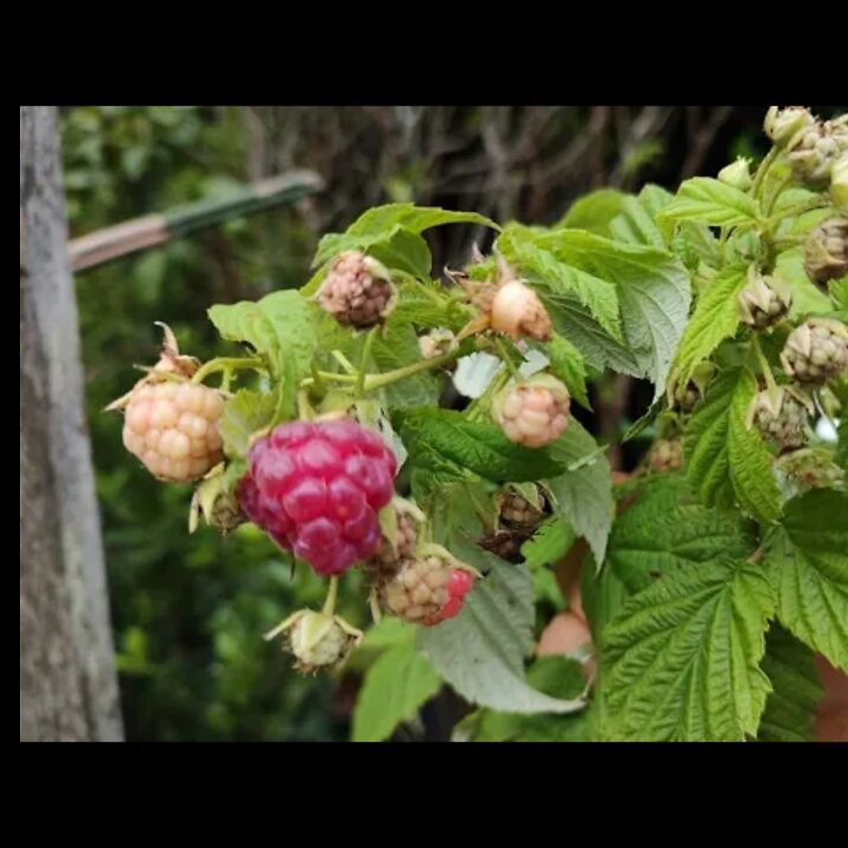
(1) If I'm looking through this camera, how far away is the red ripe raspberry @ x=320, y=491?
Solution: 20.8 centimeters.
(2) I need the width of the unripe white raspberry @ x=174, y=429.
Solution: 1.4 centimeters.
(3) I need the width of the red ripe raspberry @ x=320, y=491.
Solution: 2.0 centimeters.
